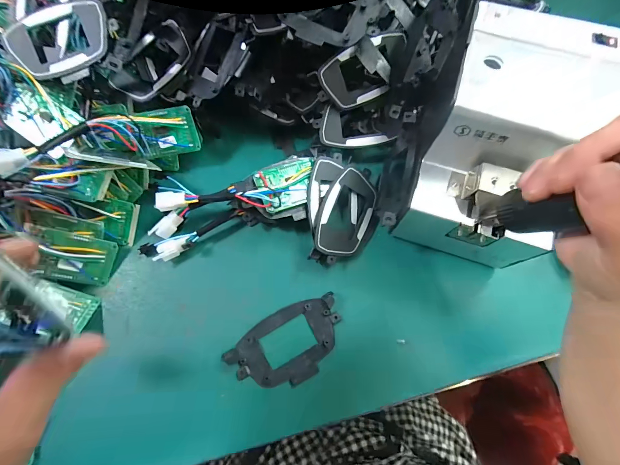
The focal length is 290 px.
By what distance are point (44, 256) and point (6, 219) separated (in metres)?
0.045

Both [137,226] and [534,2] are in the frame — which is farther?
[534,2]

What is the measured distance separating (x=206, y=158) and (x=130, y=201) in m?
0.103

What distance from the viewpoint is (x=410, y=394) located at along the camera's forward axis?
0.287m

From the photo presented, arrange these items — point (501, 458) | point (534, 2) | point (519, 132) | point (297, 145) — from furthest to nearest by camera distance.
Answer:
point (501, 458) > point (534, 2) > point (297, 145) > point (519, 132)

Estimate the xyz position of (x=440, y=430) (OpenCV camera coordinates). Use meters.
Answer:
(0.194, 0.294, 0.431)

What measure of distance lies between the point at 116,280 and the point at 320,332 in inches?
9.09

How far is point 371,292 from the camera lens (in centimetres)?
31.9

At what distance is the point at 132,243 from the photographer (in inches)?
12.98

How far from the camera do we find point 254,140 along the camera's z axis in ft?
1.260

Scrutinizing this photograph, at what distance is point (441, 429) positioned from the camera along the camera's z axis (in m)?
0.432

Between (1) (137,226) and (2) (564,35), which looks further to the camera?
(1) (137,226)

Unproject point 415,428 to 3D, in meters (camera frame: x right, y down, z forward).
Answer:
(0.149, 0.277, 0.409)

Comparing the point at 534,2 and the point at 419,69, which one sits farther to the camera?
the point at 534,2

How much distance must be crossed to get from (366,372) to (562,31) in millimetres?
344

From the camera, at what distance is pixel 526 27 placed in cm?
23.7

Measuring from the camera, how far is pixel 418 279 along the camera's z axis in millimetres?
318

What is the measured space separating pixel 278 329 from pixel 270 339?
12 mm

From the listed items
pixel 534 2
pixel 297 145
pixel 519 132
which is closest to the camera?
pixel 519 132

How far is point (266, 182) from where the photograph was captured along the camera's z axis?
30.9cm

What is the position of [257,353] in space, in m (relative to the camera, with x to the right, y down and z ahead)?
(-0.053, 0.122, 0.292)

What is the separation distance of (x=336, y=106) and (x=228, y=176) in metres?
0.159

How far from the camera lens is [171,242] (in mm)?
318
